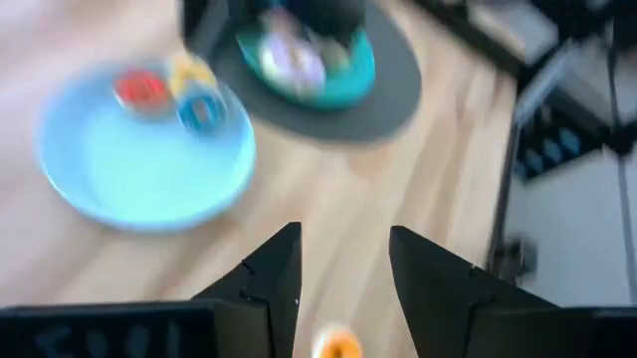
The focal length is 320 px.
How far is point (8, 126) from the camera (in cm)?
28.2
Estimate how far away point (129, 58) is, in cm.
35.3
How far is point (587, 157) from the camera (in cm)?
67.4
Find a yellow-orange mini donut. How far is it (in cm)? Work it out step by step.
Pixel: (341, 342)
Edge pixels: (315, 341), (358, 341)
Size in pixels = 358 - 315 = 43 px
Physical size ≈ 4.1 cm
Distance = focal length * physical size / size in pixels = 320 * 4.1 / 43 = 30.5 cm
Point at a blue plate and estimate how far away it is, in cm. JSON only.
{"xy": [151, 177], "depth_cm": 30.7}
